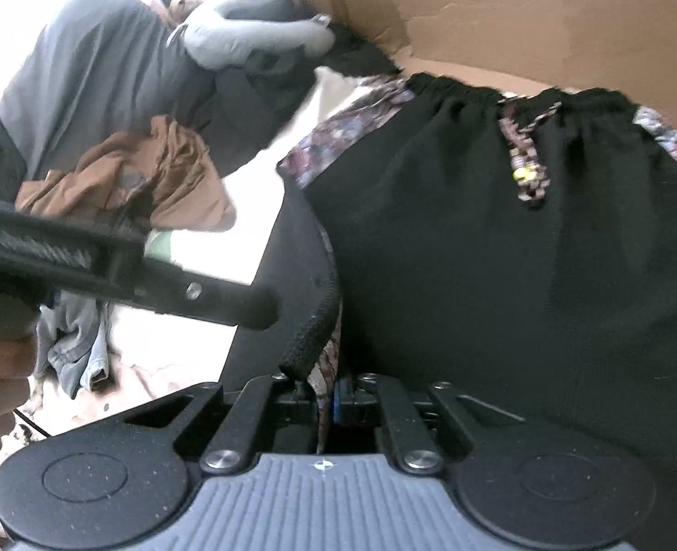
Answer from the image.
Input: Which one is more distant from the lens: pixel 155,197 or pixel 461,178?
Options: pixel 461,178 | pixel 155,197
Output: pixel 155,197
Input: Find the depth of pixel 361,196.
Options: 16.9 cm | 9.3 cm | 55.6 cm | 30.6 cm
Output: 30.6 cm
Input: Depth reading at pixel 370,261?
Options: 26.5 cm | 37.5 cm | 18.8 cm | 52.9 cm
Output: 26.5 cm
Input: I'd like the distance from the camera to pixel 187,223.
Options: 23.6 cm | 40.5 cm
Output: 40.5 cm
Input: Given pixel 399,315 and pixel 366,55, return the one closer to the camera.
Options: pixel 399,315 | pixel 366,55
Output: pixel 399,315
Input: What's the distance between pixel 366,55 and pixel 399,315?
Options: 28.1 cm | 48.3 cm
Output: 48.3 cm
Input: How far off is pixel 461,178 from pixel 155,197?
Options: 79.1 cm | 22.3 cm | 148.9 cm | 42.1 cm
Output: 42.1 cm
